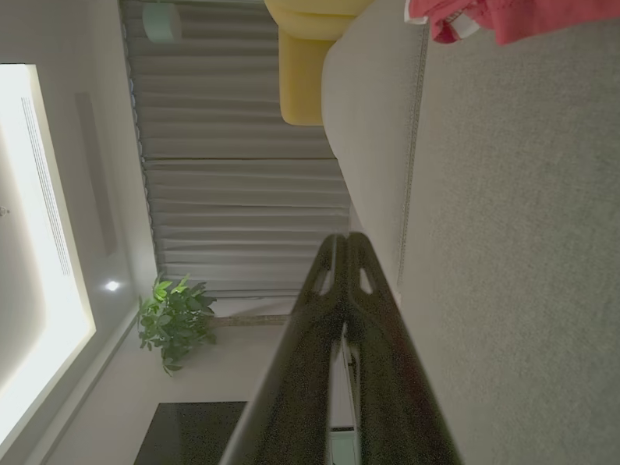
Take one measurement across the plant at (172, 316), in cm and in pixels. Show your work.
True size ≈ 62.2 cm
Endpoints: (153, 290), (195, 346)
Apparent size = √((195 - 153)² + (346 - 290)²) = 70 px
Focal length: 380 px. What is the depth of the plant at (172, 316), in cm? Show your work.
Distance = focal length × true size / apparent size = 380 × 62.2 / 70 = 337.7 cm
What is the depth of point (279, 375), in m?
0.064
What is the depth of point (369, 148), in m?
0.729
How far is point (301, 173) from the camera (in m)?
3.850
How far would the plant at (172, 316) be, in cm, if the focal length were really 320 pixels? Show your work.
Distance = focal length × true size / apparent size = 320 × 62.2 / 70 = 284.3 cm
